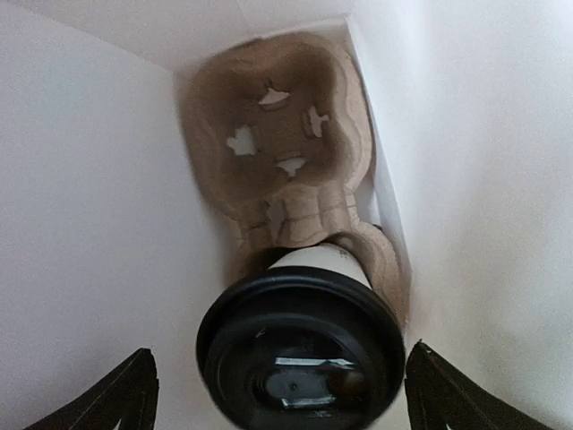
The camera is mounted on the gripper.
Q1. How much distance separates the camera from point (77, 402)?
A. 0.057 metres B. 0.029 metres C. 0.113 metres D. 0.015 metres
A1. A

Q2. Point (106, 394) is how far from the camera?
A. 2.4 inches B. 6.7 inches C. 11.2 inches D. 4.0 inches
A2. A

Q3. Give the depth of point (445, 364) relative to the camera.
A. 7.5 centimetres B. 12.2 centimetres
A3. A

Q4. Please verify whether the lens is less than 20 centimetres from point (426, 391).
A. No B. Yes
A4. B

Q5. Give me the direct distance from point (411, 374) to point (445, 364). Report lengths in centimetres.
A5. 1.9 centimetres.

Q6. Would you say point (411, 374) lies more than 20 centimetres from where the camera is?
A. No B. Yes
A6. A

